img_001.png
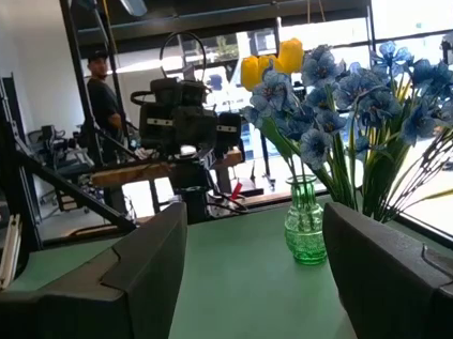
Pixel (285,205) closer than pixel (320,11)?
Yes

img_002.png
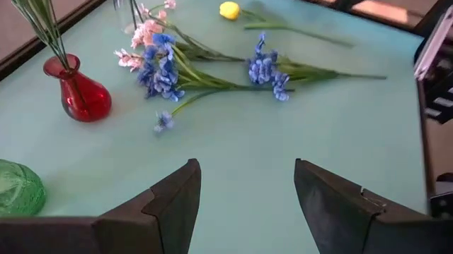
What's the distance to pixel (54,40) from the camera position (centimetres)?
I'd say 28 cm.

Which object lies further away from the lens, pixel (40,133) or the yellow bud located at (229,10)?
The yellow bud located at (229,10), I'd say.

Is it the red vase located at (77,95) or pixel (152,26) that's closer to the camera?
the red vase located at (77,95)

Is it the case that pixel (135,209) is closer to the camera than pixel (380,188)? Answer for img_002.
Yes

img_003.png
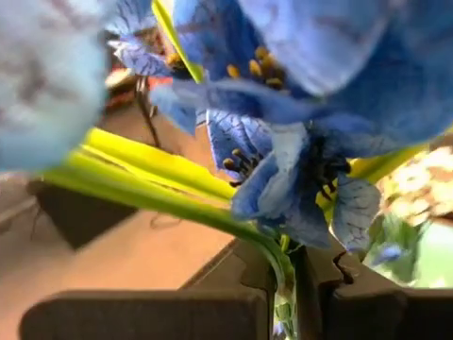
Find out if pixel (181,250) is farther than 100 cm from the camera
Yes

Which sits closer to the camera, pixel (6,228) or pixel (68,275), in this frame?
I'd say pixel (68,275).

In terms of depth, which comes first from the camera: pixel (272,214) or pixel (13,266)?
Pixel (272,214).

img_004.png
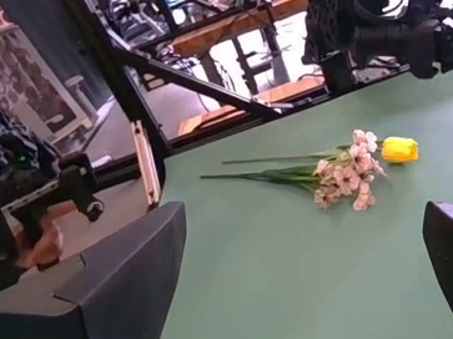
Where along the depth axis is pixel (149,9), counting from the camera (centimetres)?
It's about 219 cm away.

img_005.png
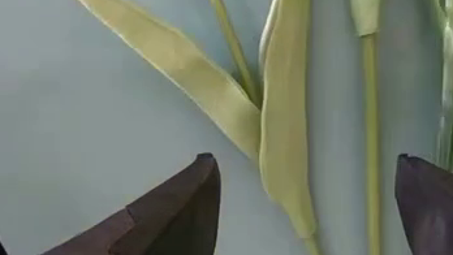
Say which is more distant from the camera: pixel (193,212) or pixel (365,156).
Pixel (365,156) is the more distant one.

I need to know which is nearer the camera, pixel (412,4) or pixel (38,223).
Pixel (412,4) is closer to the camera.

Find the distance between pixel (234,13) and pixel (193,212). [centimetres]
My estimate is 8 cm.

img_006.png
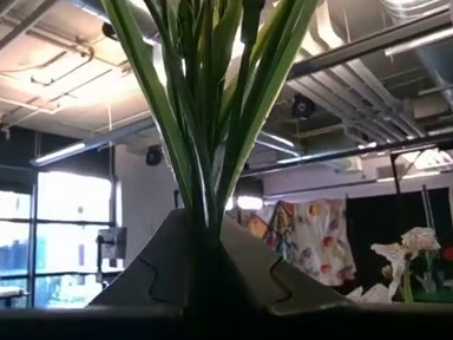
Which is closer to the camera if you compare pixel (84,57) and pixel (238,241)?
The closer one is pixel (238,241).

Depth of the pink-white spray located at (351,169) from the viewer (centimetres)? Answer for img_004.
The camera is 50 cm from the pink-white spray located at (351,169).

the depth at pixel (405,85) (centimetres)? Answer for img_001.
Roughly 31 cm from the viewpoint.

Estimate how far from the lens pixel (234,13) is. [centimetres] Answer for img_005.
About 14 cm from the camera.

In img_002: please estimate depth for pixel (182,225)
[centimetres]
Roughly 8 cm from the viewpoint.

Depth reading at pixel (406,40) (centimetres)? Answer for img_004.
49 cm.

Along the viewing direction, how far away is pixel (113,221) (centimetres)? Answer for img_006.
I'd say 502 cm.

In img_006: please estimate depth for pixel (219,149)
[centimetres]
Roughly 10 cm.

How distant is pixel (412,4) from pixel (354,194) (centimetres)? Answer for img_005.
Looks like 7 cm.

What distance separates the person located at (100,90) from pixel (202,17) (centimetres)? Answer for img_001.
Roughly 224 cm in a straight line.

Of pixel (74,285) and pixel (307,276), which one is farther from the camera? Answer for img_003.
Farther: pixel (74,285)

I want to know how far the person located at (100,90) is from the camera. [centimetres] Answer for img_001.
About 281 cm from the camera.

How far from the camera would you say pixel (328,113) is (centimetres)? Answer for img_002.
The camera is 42 cm from pixel (328,113).

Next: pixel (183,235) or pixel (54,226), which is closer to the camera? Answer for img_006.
Pixel (183,235), it seems.

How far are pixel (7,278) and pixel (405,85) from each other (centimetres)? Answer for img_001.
I'd say 71 cm.

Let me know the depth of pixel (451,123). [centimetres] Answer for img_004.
Pixel (451,123) sits about 53 cm away.

